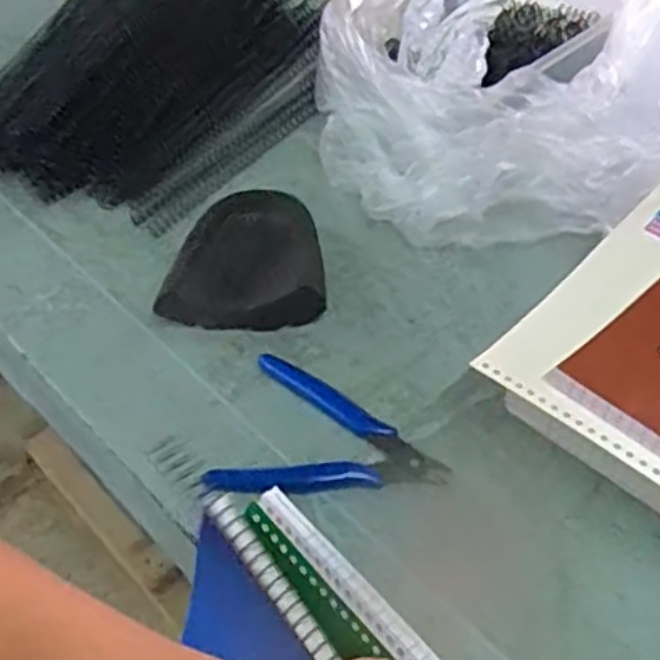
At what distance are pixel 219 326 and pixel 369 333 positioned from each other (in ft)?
0.303

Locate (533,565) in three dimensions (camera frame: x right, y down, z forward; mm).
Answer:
(96, 112, 395)

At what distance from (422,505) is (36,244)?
1.097 ft

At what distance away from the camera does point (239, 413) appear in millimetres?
472

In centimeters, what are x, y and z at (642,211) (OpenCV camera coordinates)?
(17.6, -6.7, 47.7)

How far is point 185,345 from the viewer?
0.509m

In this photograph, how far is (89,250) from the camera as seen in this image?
57.3 cm

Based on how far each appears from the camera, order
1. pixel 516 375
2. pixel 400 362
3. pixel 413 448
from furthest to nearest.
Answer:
pixel 400 362, pixel 413 448, pixel 516 375

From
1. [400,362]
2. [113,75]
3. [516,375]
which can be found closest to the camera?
[516,375]

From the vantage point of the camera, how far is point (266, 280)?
1.657ft

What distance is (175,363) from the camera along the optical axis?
1.636 feet

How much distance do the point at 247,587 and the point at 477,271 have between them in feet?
0.849

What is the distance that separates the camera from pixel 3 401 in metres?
1.670

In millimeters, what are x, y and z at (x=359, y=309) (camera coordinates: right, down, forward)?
(18, -12, 520)

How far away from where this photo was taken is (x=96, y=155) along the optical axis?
0.632 meters

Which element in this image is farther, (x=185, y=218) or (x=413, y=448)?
(x=185, y=218)

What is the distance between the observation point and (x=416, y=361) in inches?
19.28

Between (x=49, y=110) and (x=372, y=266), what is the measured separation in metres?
0.297

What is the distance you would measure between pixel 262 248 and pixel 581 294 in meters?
0.200

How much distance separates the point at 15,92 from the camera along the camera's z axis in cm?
66.9

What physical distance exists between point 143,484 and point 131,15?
0.453 metres

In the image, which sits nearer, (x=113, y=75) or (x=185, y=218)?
(x=185, y=218)

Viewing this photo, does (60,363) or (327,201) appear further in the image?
(327,201)
